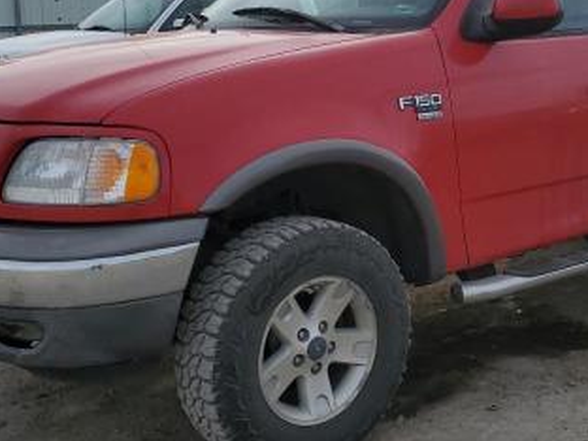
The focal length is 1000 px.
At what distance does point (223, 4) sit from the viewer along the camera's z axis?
15.2 feet

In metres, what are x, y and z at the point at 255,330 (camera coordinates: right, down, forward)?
(-0.12, 0.35, 3.23)

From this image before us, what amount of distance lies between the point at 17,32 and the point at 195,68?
20658 mm

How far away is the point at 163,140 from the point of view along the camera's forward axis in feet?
10.0

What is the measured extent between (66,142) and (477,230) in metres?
1.58

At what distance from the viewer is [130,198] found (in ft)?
10.0

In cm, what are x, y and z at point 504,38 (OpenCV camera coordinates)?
(80, -69, 373)

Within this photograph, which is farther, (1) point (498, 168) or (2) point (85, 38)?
(2) point (85, 38)

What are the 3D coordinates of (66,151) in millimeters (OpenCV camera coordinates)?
(-686, -210, 3103)

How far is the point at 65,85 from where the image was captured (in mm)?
3238

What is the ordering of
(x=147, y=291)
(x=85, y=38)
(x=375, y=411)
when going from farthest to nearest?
(x=85, y=38), (x=375, y=411), (x=147, y=291)

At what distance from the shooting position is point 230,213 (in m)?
3.45

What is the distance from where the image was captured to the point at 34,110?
3.15 meters

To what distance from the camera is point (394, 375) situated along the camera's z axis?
361cm

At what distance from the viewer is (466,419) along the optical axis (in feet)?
12.8

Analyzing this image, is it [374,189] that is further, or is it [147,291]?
[374,189]

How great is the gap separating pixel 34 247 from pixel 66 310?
0.69ft

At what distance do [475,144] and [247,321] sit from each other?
115 cm

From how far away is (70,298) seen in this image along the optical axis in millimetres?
2971

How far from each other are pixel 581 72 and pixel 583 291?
1905 mm

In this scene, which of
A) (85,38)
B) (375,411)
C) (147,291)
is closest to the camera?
(147,291)

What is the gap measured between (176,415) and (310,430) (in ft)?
2.79

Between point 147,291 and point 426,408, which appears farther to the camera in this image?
point 426,408
